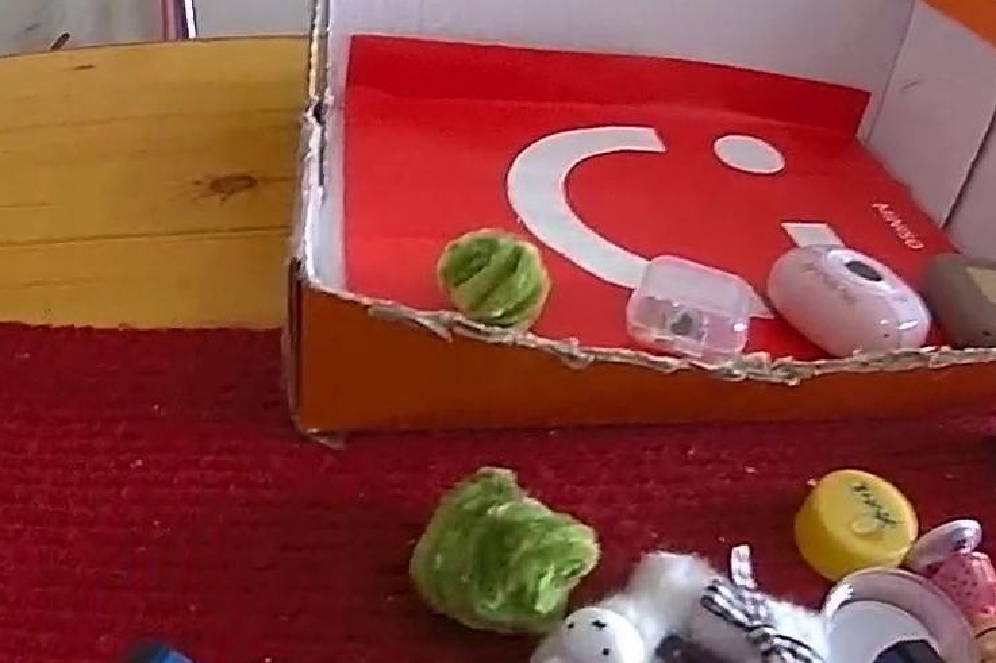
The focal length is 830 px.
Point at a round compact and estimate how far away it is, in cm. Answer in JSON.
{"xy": [884, 608], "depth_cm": 18.3}
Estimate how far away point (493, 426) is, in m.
0.206
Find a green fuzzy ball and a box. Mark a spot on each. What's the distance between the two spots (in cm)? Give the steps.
Green fuzzy ball: pixel (502, 565), depth ≈ 15.4 cm
Box: pixel (825, 41), depth ≈ 35.3 cm
Difference across the image ≈ 25.5 cm
Depth difference = 35.3 - 15.4 = 19.9 cm
Distance = √(difference across the image² + depth difference²) = √(25.5² + 19.9²) = 32.3 cm
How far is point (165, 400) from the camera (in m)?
0.199
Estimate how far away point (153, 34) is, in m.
1.168
